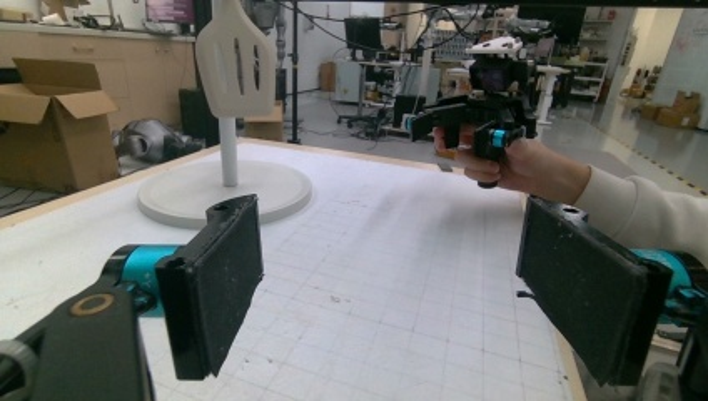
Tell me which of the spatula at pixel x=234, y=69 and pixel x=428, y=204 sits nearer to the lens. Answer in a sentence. Between the spatula at pixel x=234, y=69 and pixel x=428, y=204, the one more in the foreground is the spatula at pixel x=234, y=69.
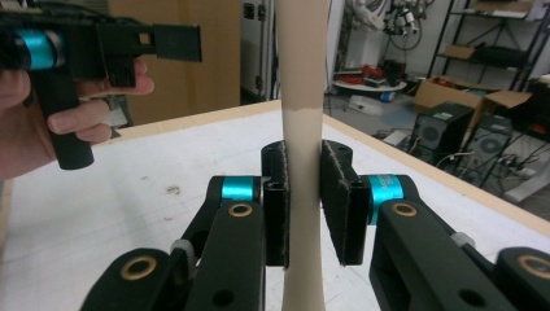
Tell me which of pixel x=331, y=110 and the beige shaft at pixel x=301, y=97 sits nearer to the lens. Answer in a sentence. Between pixel x=331, y=110 and the beige shaft at pixel x=301, y=97, the one more in the foreground is the beige shaft at pixel x=301, y=97.
